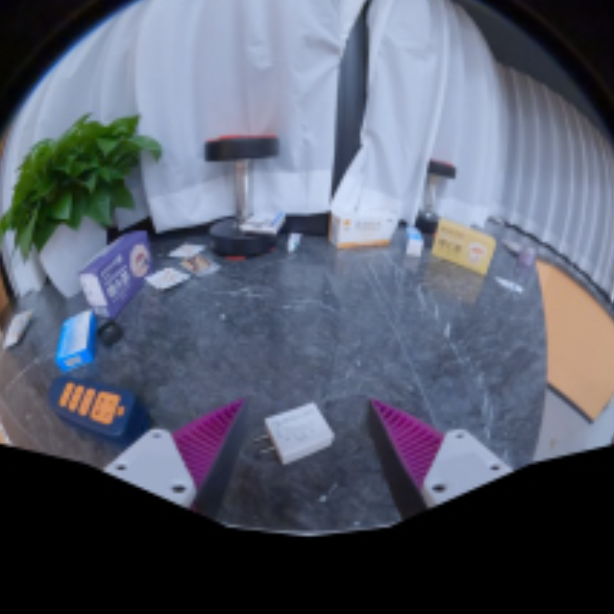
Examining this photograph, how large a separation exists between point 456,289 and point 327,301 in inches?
11.96

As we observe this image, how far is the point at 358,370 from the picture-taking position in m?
0.304

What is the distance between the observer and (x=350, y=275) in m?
0.500

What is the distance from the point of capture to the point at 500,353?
1.073ft

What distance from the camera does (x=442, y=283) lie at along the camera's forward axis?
501mm

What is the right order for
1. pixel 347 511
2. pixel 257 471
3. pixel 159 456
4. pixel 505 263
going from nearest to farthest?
pixel 159 456
pixel 347 511
pixel 257 471
pixel 505 263

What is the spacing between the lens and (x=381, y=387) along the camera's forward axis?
0.282 m

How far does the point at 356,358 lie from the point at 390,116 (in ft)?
1.989

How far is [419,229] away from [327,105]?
535mm

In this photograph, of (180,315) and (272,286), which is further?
(272,286)

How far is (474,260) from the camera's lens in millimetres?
563

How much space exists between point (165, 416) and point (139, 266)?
1.095 ft

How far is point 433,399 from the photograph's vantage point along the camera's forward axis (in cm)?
26.5

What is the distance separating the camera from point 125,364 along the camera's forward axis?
10.81 inches

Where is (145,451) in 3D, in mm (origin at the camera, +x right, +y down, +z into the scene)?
(-69, 61, 76)

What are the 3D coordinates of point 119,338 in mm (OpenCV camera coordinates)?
(-295, 50, 312)

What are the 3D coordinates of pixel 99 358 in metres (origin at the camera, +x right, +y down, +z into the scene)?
(-0.313, 0.078, 0.273)

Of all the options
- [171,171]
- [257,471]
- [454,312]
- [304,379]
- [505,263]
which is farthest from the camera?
[505,263]

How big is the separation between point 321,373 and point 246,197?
42.7cm

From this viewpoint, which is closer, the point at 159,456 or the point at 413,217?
the point at 159,456

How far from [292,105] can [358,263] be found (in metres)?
0.395

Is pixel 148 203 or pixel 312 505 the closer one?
pixel 312 505

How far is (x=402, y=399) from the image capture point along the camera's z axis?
267mm
